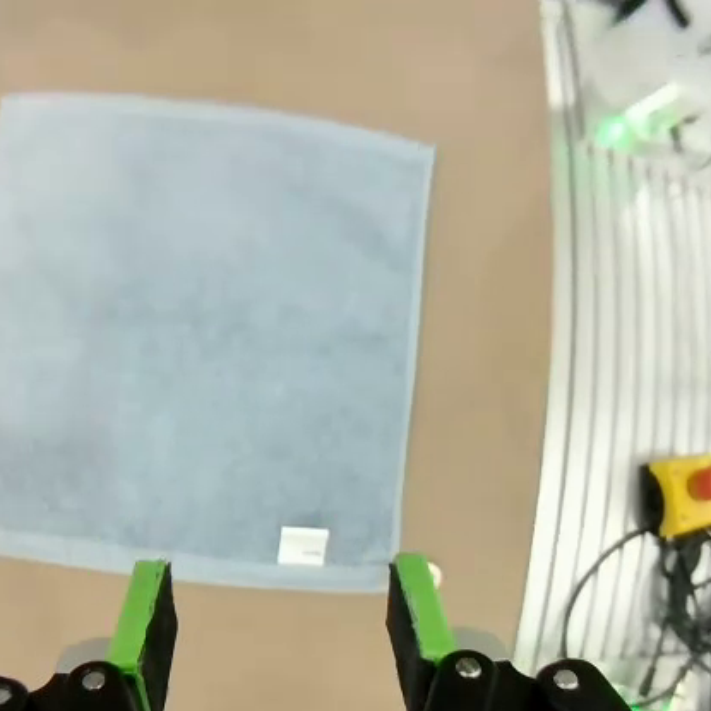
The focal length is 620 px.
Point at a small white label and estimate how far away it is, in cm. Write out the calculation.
Position in the image: (304, 547)
Endpoints: (280, 545), (326, 548)
Size in the image = √((326 - 280)² + (548 - 545)²) = 46 px
True size ≈ 3.2 cm
Depth = focal length · true size / size in the image = 620 · 3.2 / 46 = 43.1 cm
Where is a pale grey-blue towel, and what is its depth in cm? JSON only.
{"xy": [182, 358], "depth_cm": 41.7}
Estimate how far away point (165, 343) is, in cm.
41.6
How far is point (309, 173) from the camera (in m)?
0.43
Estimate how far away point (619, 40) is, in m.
0.55
